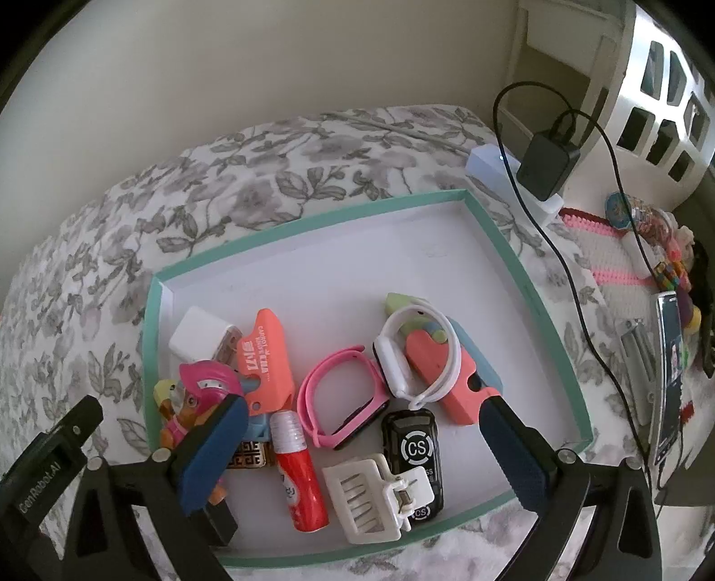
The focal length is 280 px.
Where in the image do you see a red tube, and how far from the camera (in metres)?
(300, 475), 0.124 metres

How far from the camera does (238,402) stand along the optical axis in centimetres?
9.2

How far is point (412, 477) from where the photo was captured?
0.12 m

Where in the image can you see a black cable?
(573,288)

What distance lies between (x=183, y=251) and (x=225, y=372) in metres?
0.18

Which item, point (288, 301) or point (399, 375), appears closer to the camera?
point (399, 375)

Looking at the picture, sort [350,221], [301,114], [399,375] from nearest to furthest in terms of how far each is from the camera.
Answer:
1. [399,375]
2. [350,221]
3. [301,114]

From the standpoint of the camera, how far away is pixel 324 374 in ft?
0.58

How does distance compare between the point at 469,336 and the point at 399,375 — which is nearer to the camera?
the point at 399,375

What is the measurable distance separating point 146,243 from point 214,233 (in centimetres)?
10.7

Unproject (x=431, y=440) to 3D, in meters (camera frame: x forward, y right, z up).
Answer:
(0.130, 0.040, -0.080)

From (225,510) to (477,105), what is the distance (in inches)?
26.36

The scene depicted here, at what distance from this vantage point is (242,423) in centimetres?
9.3

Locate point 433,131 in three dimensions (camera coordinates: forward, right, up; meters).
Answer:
(0.340, 0.107, 0.231)

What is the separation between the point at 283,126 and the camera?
361 millimetres

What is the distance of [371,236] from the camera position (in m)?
0.23

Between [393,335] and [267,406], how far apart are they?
0.284ft

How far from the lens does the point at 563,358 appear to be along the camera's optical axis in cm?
15.2

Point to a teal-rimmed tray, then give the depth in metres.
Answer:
(514,264), 0.192 metres

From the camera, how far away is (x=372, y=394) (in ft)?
0.56
